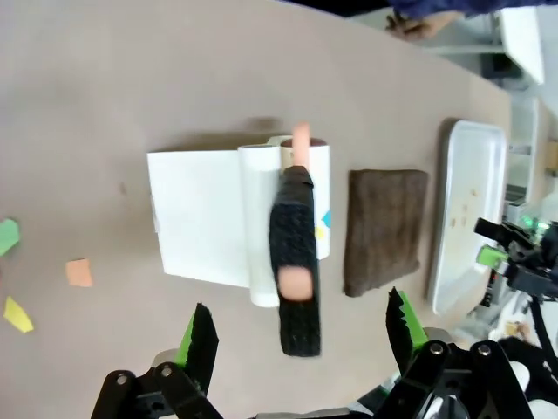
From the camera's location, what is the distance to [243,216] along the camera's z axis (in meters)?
0.200

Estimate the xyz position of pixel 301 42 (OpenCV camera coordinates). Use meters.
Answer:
(0.016, -0.181, 0.275)

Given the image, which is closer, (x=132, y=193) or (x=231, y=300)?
(x=132, y=193)

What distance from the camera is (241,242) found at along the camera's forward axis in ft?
0.710

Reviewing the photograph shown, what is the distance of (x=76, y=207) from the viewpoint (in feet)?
0.659

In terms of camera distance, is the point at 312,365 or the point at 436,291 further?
the point at 436,291

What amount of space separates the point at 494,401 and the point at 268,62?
0.290 m

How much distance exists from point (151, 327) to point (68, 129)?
0.599 feet

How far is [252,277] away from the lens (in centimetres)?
20.8

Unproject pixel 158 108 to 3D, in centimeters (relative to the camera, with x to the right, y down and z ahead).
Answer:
(-9.9, -9.1, 22.0)

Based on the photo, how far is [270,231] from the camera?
0.132 m

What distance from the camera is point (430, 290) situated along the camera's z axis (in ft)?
1.783

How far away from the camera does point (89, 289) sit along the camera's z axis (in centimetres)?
22.0

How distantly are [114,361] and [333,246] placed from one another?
0.879ft

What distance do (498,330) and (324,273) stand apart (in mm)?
1978

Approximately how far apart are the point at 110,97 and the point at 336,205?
256mm

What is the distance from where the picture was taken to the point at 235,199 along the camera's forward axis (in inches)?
8.17

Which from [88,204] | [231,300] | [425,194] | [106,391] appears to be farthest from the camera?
[425,194]

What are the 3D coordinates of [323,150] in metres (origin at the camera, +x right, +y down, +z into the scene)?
(0.030, -0.060, 0.246)

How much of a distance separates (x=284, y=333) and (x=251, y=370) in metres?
0.233

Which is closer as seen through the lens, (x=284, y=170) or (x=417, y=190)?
(x=284, y=170)

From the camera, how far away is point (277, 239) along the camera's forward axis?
0.430 feet

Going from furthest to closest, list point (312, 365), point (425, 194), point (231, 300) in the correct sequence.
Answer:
1. point (425, 194)
2. point (312, 365)
3. point (231, 300)
